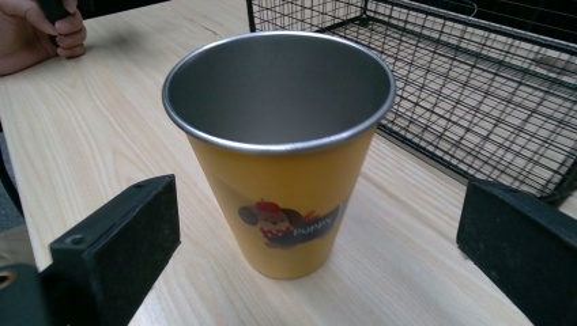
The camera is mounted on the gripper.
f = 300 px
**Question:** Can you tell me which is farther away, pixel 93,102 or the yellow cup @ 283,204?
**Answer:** Pixel 93,102

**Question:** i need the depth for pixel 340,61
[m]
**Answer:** 0.138 metres

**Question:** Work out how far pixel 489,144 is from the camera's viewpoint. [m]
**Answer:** 0.249 metres

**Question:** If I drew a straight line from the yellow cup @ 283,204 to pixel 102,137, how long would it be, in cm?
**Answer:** 22.9 centimetres

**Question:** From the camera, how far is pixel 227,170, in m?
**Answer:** 0.097 metres

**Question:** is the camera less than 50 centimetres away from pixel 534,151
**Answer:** Yes

